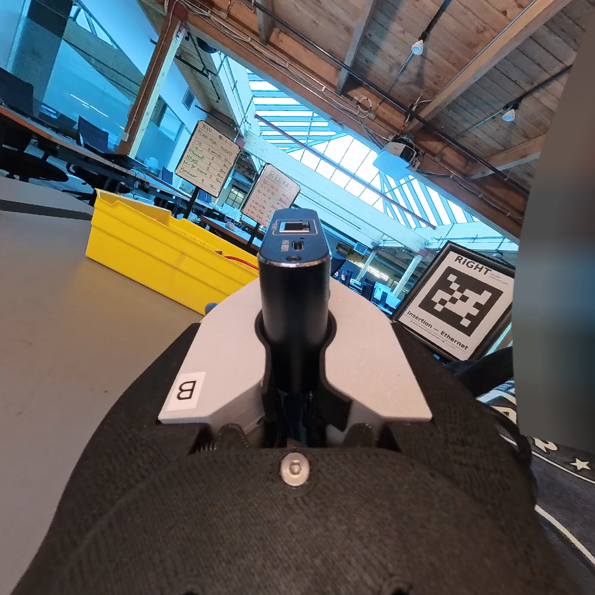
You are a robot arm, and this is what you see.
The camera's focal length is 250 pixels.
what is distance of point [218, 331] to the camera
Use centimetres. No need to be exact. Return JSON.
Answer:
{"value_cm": 9}
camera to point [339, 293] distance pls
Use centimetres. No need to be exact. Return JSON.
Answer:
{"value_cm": 11}
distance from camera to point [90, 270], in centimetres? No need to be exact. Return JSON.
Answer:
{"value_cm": 35}
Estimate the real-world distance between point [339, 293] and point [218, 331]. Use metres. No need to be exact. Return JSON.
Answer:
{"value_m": 0.05}
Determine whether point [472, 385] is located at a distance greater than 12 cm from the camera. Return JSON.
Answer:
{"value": true}
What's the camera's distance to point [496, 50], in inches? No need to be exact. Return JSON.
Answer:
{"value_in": 85}
